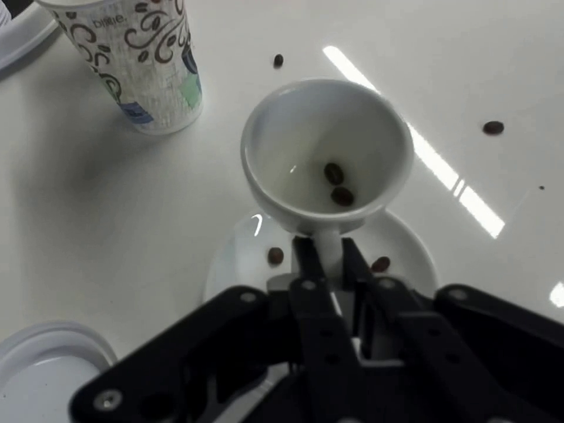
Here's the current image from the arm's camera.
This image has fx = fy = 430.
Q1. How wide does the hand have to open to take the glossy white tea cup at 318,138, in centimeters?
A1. Close to 6.2 centimeters.

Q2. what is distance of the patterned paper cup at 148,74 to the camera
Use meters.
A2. 0.265 meters.

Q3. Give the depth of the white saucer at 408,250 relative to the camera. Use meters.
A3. The white saucer at 408,250 sits about 0.232 meters away.

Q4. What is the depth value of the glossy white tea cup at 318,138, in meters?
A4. The glossy white tea cup at 318,138 sits about 0.186 meters away.

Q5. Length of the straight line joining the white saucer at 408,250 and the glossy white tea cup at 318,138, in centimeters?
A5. Best guess: 8.9 centimeters.

